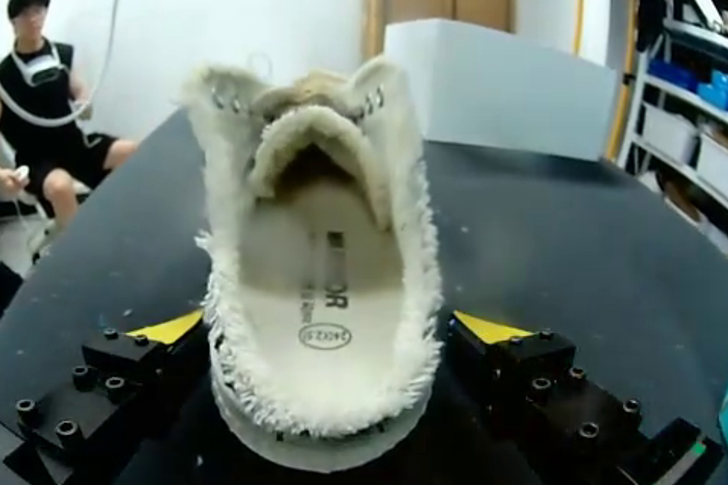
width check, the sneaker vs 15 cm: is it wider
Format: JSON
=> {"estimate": false}
